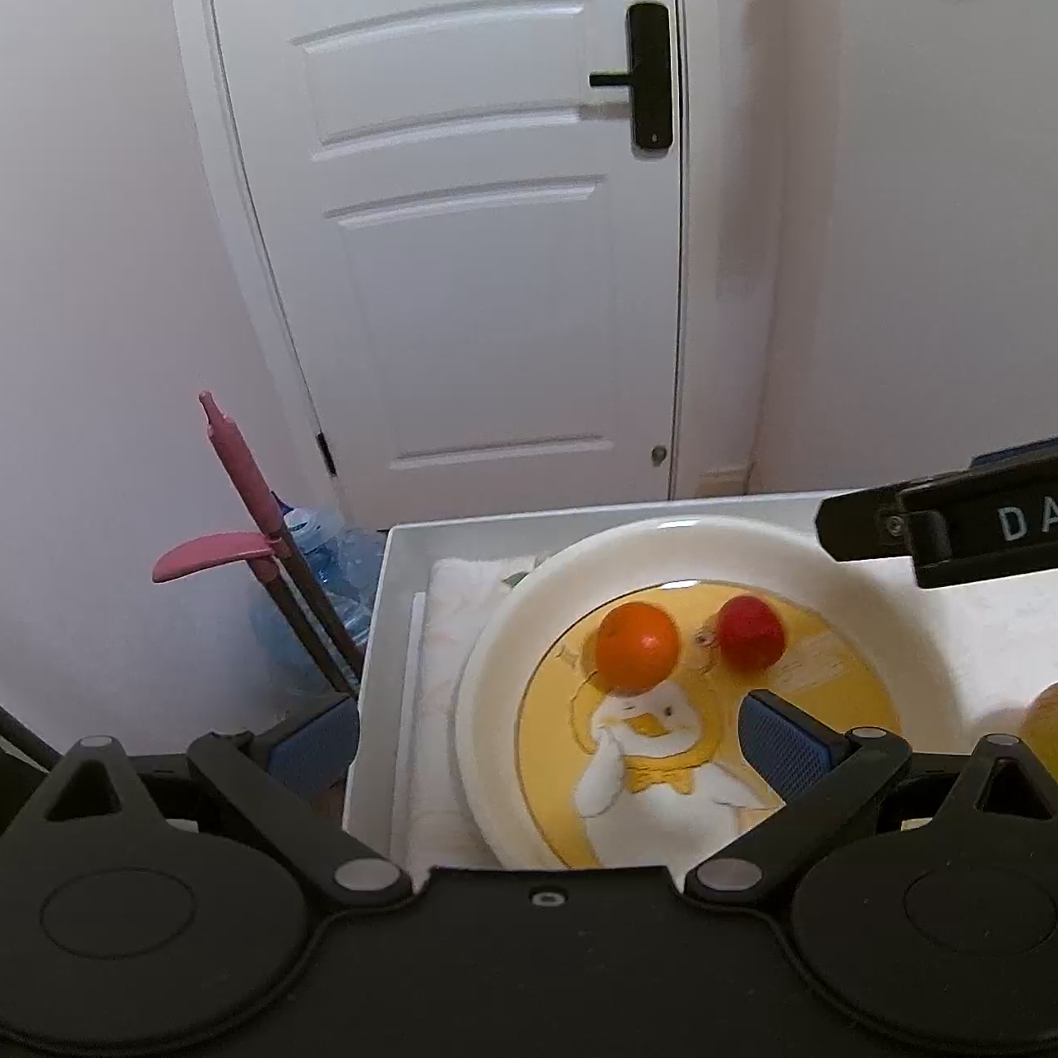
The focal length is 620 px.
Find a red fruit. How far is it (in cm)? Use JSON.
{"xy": [751, 636], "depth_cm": 24.5}
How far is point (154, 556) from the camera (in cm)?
72.2
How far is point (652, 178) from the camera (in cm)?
90.4
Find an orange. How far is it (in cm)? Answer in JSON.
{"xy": [637, 644], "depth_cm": 23.6}
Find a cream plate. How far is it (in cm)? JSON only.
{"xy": [641, 555], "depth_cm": 28.3}
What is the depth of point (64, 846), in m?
0.052
